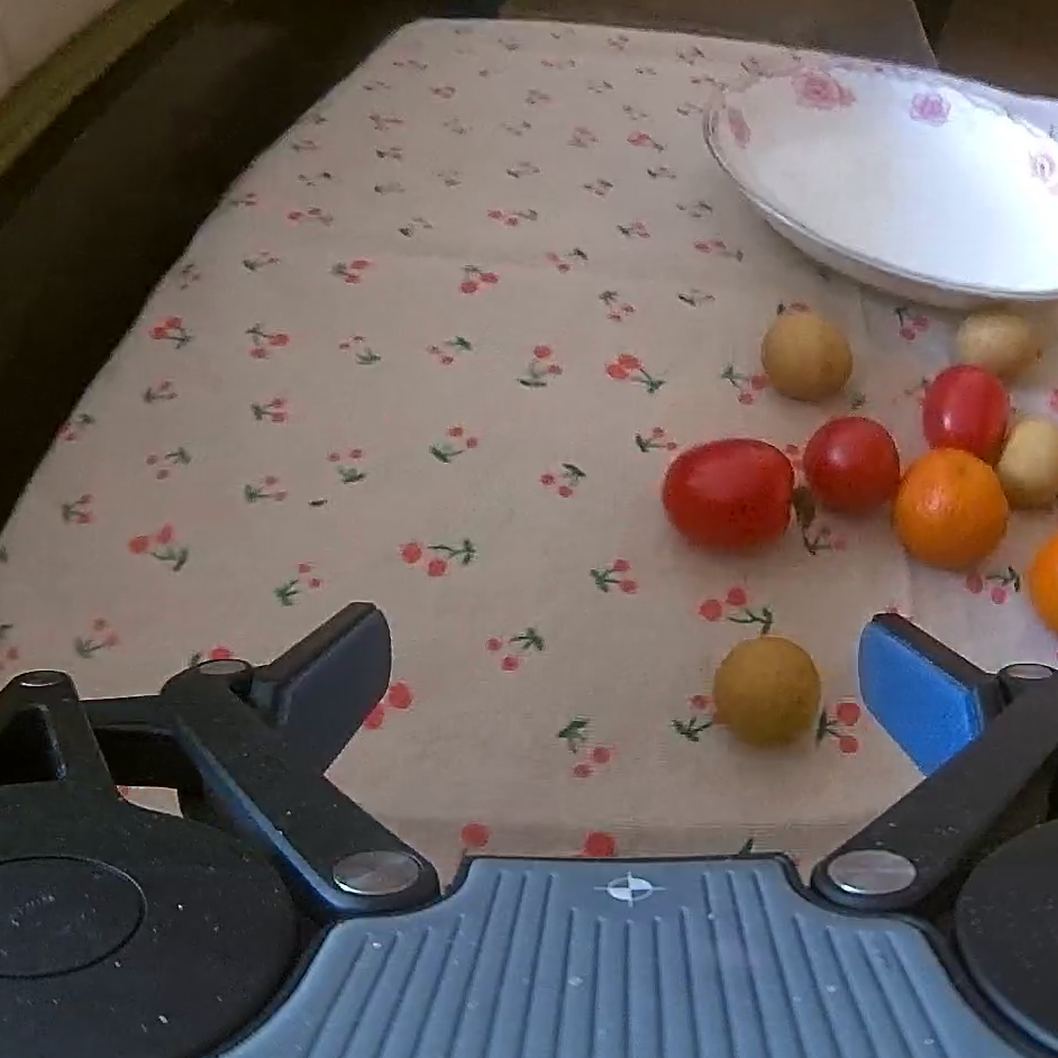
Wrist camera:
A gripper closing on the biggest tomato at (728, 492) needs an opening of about 36 mm.
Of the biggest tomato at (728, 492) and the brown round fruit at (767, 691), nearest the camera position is the brown round fruit.
